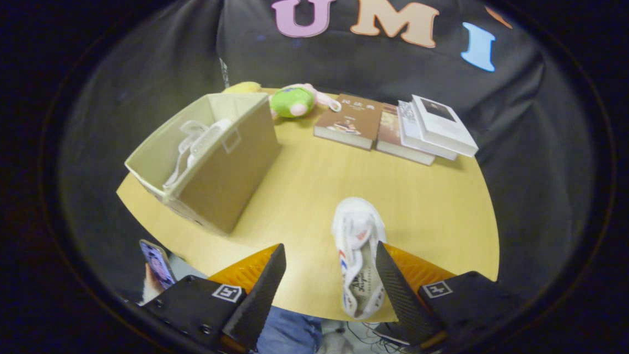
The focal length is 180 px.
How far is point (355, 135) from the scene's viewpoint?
1.449 feet

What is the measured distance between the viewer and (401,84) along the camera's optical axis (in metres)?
0.647

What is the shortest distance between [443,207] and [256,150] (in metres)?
0.449

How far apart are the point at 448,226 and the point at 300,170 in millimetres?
381

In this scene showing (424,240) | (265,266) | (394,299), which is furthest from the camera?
(424,240)

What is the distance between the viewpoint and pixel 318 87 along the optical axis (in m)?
0.816

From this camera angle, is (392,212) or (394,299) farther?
(392,212)

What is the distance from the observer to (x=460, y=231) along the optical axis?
30.6cm

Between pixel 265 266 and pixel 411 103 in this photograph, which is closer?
pixel 265 266

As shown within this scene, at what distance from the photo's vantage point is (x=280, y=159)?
1.409 feet

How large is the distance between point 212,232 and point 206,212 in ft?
0.317

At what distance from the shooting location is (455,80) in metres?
0.490

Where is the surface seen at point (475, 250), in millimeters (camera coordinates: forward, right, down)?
(266, 382, 205)

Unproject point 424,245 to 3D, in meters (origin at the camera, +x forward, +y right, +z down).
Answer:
(0.293, 0.220, 0.162)

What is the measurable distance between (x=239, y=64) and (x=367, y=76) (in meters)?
0.732

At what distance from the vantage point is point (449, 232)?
308mm

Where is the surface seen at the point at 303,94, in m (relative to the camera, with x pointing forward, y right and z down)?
(0.476, -0.036, -0.274)

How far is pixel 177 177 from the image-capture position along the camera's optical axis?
1.071 feet

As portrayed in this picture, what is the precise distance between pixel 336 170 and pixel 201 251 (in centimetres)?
35.6

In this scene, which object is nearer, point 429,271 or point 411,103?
point 429,271

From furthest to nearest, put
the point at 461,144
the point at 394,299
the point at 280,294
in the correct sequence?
the point at 461,144 → the point at 280,294 → the point at 394,299

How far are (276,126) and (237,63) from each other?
2.411 feet

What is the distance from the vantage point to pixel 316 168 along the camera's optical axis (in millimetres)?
415
